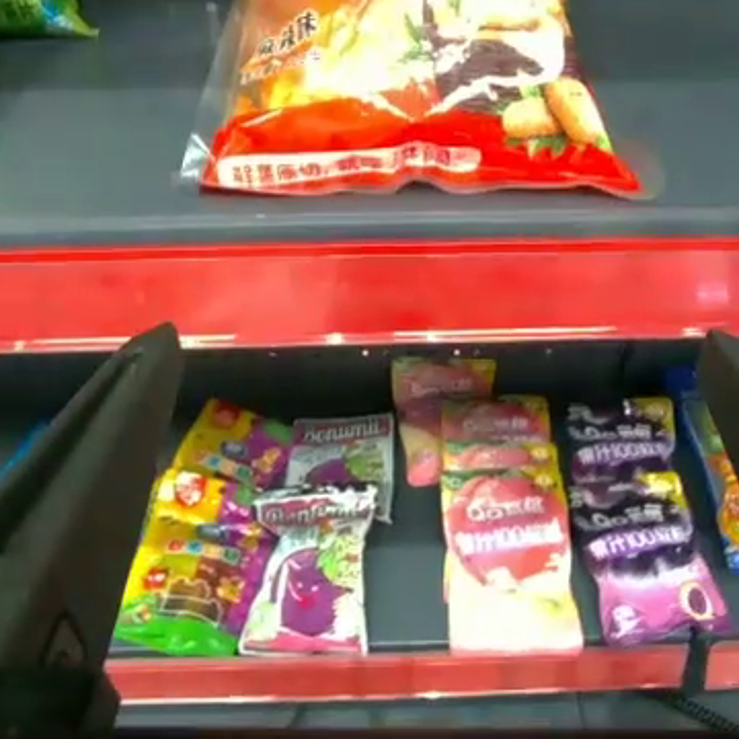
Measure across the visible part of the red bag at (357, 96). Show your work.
Physical span: about 16.0 cm
Endpoints: (206, 96), (596, 98)
Span in the image = sqrt((596 - 206)^2 + (98 - 96)^2) = 390 px
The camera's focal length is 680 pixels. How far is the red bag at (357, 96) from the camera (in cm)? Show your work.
Distance from the camera = focal length * physical span / span in the image = 680 * 16.0 / 390 = 27.9 cm
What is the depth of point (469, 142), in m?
0.264
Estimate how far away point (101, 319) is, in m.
0.259
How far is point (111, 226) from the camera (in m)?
0.255
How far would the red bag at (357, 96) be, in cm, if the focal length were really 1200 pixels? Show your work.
Distance from the camera = focal length * physical span / span in the image = 1200 * 16.0 / 390 = 49.2 cm
